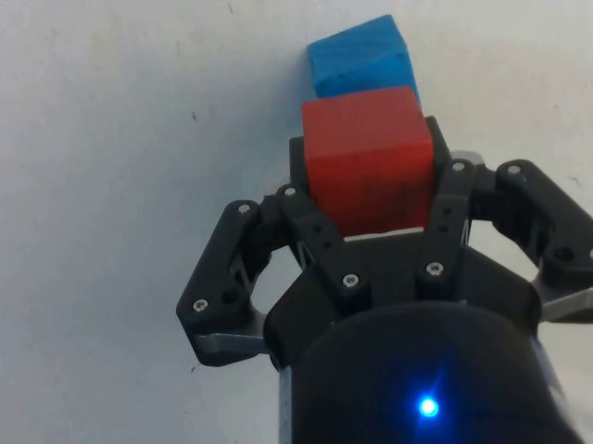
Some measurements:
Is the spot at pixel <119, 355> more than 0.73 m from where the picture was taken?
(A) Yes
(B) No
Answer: (B) No
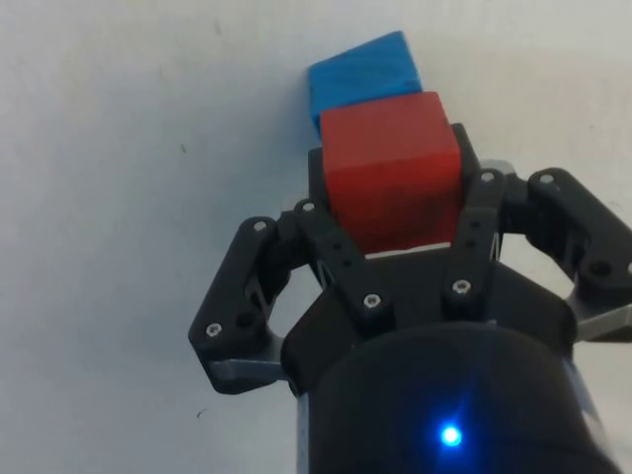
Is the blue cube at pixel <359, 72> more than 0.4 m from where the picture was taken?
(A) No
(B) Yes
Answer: (A) No
